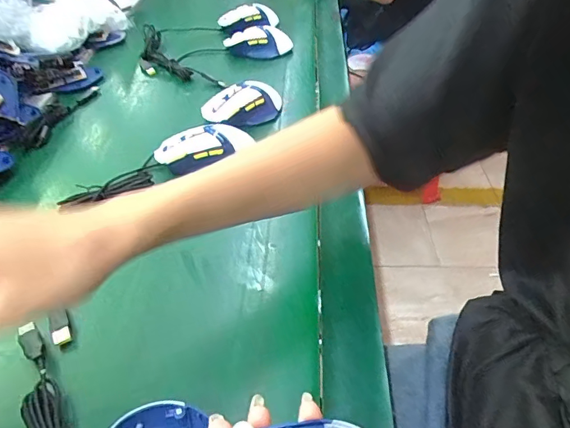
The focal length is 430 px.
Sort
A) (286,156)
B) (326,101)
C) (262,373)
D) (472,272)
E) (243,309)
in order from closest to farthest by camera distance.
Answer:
(286,156), (262,373), (243,309), (326,101), (472,272)

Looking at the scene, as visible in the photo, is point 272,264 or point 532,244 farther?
point 272,264

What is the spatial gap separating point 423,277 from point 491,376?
1004 mm

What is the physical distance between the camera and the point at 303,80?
2.374ft

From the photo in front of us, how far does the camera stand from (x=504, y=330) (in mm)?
372

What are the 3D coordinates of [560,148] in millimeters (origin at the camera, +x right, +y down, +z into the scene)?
(167, -40, 254)

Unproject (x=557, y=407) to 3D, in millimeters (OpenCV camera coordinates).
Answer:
(188, 133, 287)

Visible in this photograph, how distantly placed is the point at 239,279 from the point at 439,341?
0.652ft

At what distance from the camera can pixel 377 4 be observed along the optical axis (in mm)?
1010

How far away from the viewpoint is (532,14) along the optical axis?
8.94 inches

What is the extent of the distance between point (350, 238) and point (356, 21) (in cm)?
73.5

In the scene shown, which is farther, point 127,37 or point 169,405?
point 127,37

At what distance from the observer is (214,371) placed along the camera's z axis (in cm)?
36.0

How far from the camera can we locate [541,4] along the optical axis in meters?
0.220

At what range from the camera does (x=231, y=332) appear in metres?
0.384

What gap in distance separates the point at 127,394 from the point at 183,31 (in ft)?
2.291

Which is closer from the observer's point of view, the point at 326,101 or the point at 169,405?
the point at 169,405

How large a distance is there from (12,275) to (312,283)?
0.250 m

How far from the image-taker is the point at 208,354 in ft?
1.215

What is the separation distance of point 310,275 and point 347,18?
30.21 inches

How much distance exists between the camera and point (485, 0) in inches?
9.81

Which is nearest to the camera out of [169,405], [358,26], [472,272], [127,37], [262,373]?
[169,405]

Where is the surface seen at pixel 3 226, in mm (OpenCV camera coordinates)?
(-153, 7, 247)
